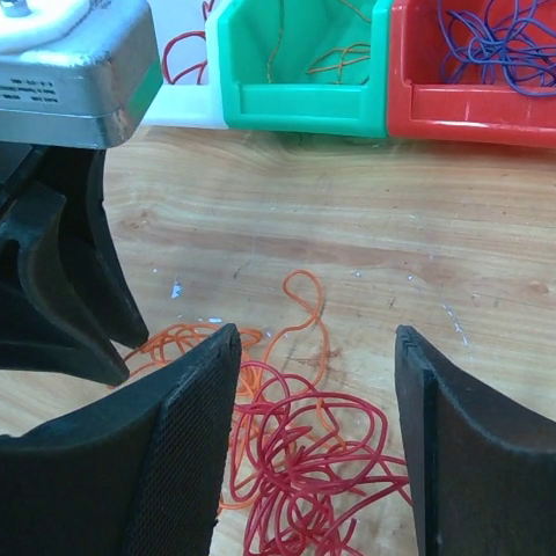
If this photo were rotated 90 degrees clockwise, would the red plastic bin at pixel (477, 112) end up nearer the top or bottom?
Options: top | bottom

bottom

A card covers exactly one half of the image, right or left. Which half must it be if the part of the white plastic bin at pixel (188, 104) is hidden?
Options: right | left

left

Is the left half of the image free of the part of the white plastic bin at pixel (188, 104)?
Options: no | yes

no

